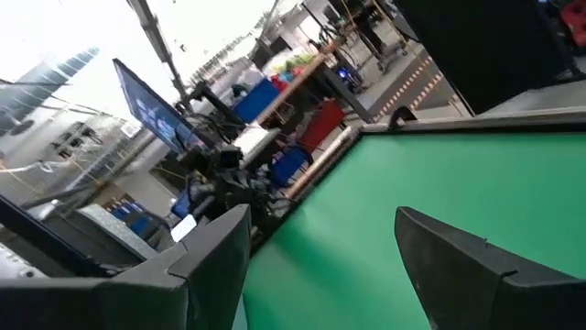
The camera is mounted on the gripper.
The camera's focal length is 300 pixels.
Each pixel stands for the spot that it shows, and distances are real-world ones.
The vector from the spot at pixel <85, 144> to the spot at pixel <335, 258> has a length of 509 cm.
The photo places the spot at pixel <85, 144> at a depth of 441 cm.
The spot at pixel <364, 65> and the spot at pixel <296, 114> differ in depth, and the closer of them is the spot at pixel <296, 114>.
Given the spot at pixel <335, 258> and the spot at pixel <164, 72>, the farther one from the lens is the spot at pixel <164, 72>.
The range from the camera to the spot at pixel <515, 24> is 175 cm.
